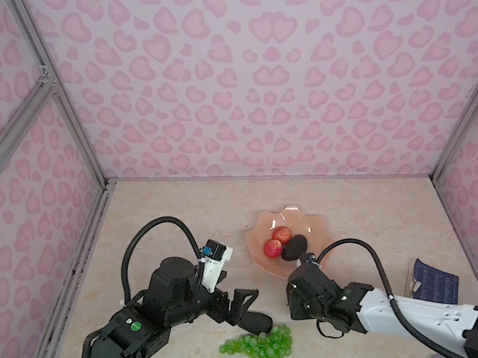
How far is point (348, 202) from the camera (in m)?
1.180
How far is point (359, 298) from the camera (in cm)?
61.1
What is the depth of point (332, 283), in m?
0.685
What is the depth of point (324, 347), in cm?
86.4
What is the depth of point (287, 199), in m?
1.173
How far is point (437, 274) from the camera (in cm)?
97.3
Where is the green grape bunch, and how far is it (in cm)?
(275, 343), 81.9 cm
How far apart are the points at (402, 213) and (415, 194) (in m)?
0.113
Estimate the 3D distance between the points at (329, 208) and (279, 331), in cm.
47.7
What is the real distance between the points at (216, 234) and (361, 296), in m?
0.560
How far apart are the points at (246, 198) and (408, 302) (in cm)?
70.2
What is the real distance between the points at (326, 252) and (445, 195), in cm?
69.6
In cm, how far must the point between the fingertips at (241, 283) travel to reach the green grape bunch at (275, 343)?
19.0
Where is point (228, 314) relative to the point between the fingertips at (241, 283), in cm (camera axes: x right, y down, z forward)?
-2.3, 4.1, -8.2
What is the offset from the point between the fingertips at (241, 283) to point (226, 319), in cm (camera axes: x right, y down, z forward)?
-2.5, 5.2, -7.8
